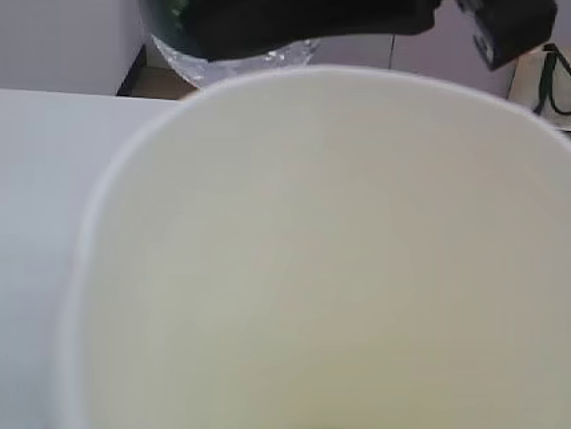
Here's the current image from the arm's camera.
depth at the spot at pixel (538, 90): 205 cm
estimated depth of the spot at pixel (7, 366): 30 cm
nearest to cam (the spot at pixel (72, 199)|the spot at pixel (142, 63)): the spot at pixel (72, 199)
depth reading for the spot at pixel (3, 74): 118 cm
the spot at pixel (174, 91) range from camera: 202 cm
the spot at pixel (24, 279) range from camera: 35 cm
